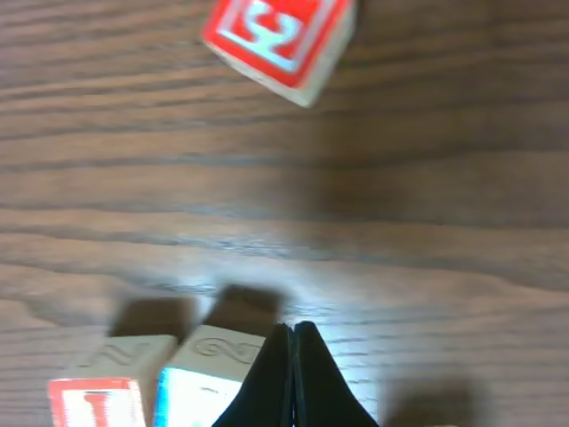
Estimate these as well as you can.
Question: How far off is the spot at pixel (304, 221) from whoever took this picture? I need it in mm.
Answer: 132

Question: Is it the spot at pixel (159, 292) or the spot at pixel (82, 370) that's farther from the camera?
Answer: spot at pixel (159, 292)

Question: distance camera the spot at pixel (400, 63)
I need it in mm.
Answer: 121

